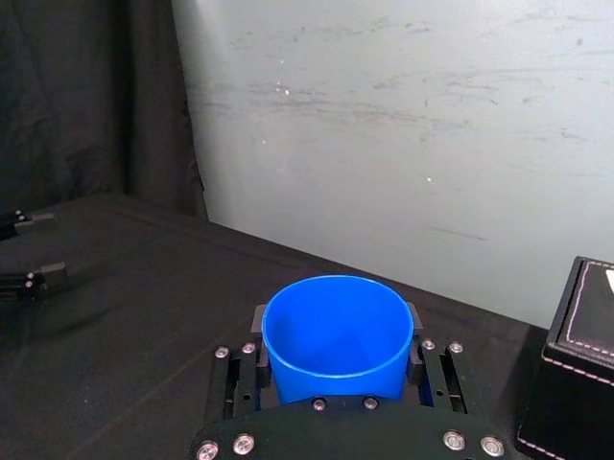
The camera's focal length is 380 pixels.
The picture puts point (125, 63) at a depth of 768 mm.
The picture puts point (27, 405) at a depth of 312 mm.
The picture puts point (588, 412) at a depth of 214 mm.
